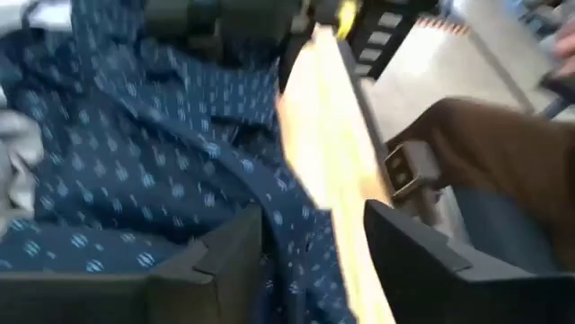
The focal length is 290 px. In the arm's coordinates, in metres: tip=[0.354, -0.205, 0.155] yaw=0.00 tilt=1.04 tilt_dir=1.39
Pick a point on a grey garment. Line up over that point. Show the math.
Grey garment: pixel (22, 162)
Going straight down, the gripper lands at: (245, 310)
Gap right in the image ≈ -0.165 m
Gap up in the image ≈ 0.067 m
Image right, in the arm's axes = (cos(yaw), sin(yaw)) = (cos(0.00), sin(0.00)) = (1.000, 0.000)
Image up, in the arm's axes = (-sin(yaw), cos(yaw)) = (0.000, 1.000)
Move = gap right × image right + gap up × image up = -0.165 × (1.000, 0.000) + 0.067 × (0.000, 1.000) = (-0.165, 0.067) m
Target = tip + move = (0.354, -0.205) + (-0.165, 0.067) = (0.189, -0.138) m
Distance to move = √((-0.165)² + 0.067²) = 0.178 m
Lined up before moving (within 0.02 m)? 0.178 ≥ 0.02, so no
